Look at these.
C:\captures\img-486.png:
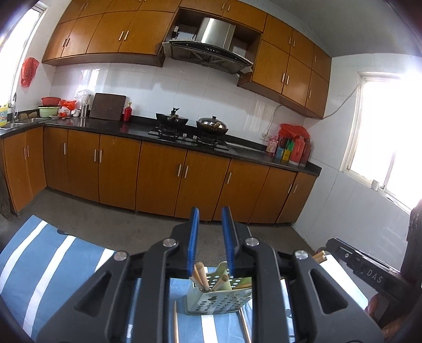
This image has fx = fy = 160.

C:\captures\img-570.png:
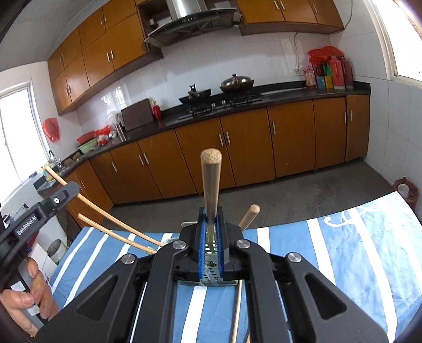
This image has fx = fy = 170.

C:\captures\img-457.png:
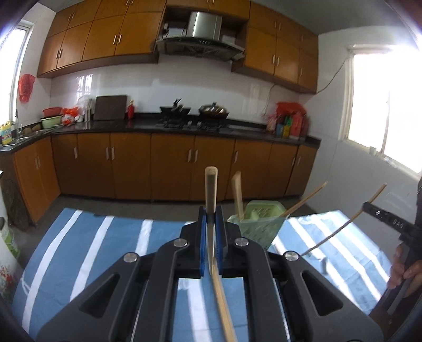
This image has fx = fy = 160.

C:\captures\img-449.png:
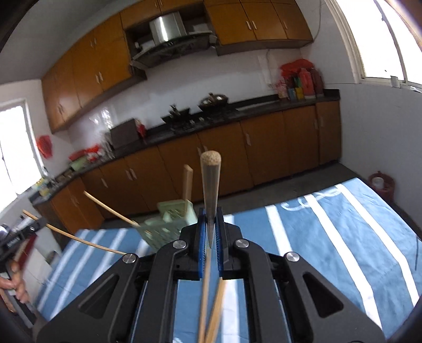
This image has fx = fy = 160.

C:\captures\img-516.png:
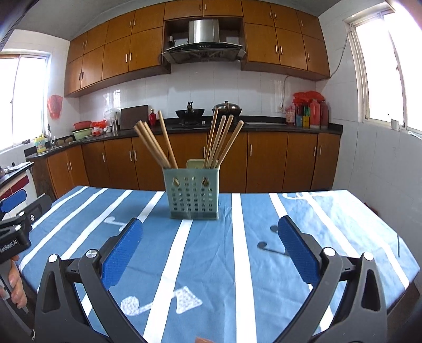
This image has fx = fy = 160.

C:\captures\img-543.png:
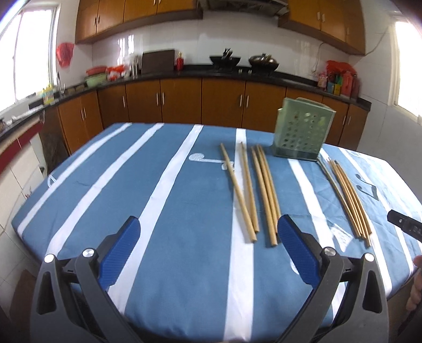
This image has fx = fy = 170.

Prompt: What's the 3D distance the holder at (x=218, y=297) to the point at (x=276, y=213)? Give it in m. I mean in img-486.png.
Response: It's about 1.71 meters.

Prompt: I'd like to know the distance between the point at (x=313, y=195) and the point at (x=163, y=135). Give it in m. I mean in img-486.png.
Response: Straight line: 1.81 meters.

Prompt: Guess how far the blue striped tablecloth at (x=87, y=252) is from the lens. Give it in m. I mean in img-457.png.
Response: Around 0.29 meters.

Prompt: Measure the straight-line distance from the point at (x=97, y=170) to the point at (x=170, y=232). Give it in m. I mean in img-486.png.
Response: Approximately 0.85 meters.

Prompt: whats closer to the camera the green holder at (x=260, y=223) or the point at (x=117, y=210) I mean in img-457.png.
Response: The green holder at (x=260, y=223), by the look of it.

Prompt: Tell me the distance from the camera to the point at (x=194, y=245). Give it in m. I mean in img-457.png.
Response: It's 0.08 meters away.

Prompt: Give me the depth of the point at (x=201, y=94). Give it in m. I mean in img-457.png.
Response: About 1.76 meters.

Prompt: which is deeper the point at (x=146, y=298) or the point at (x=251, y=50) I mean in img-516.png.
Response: That's the point at (x=251, y=50).

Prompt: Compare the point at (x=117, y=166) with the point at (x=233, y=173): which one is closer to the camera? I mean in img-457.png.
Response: the point at (x=117, y=166)

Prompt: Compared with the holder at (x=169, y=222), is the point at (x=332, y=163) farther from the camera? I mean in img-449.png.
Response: Yep

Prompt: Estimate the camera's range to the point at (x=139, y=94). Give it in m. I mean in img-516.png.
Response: Maybe 1.86 meters.

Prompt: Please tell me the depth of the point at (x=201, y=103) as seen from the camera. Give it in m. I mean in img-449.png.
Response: Looks like 1.50 meters.

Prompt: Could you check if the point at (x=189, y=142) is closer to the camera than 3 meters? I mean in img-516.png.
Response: Yep

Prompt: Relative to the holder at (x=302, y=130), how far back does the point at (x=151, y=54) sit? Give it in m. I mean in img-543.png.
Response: Just about 1.20 meters.

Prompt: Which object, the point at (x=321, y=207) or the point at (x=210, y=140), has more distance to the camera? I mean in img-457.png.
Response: Farther: the point at (x=321, y=207)

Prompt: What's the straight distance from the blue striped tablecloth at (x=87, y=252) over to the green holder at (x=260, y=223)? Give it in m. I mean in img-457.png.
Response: Roughly 0.44 meters in a straight line.

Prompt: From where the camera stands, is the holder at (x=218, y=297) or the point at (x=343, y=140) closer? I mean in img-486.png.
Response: The holder at (x=218, y=297) is closer.

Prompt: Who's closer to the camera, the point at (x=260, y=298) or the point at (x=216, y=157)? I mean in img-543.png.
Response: The point at (x=260, y=298) is closer to the camera.

